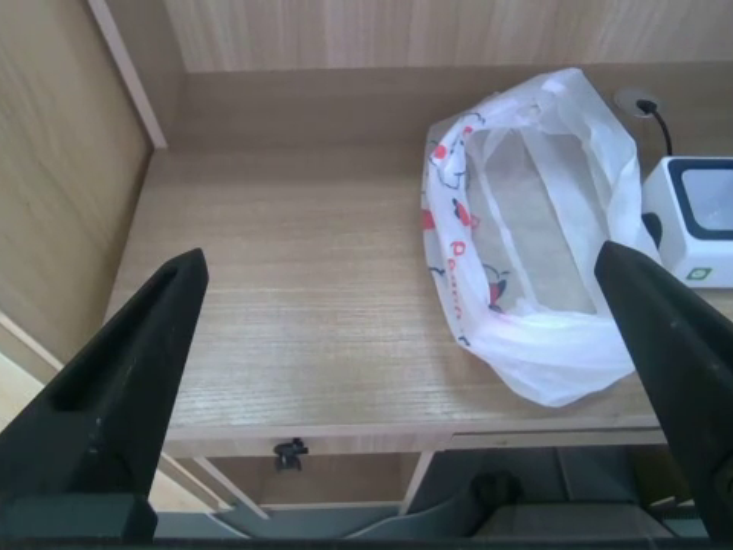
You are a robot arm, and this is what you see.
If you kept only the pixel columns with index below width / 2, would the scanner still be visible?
no
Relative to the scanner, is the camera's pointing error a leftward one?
yes
